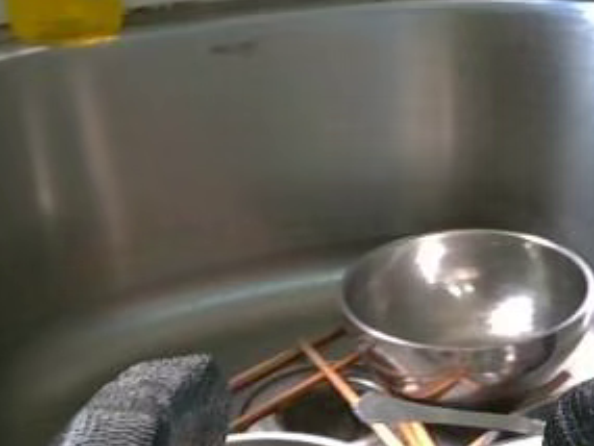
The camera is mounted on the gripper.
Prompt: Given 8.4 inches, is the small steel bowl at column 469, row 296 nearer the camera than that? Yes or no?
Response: no

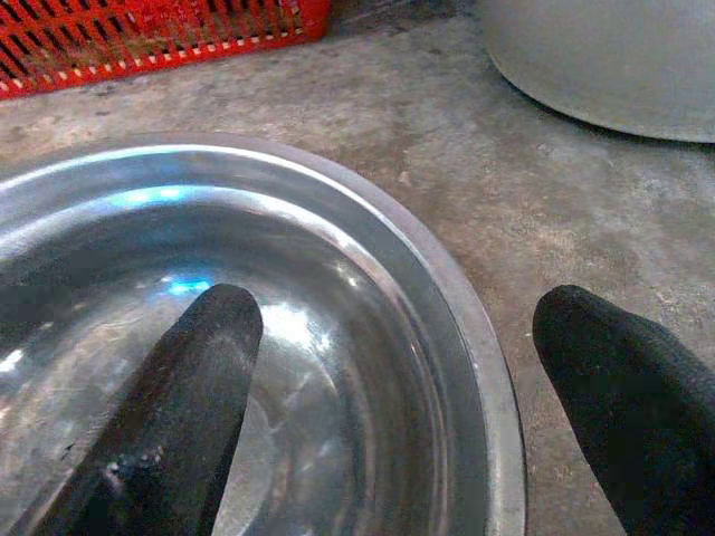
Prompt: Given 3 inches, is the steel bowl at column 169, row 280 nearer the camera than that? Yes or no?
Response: no

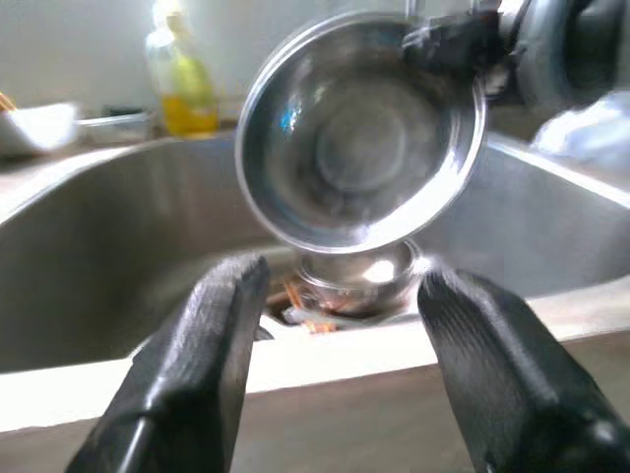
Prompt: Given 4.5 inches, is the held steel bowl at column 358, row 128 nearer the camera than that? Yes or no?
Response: no

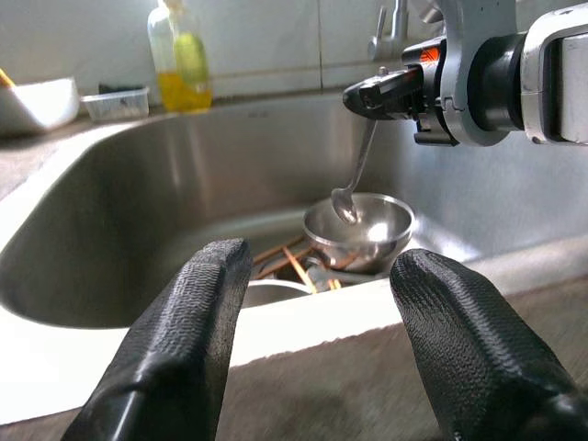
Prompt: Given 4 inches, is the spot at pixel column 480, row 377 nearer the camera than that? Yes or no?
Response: yes

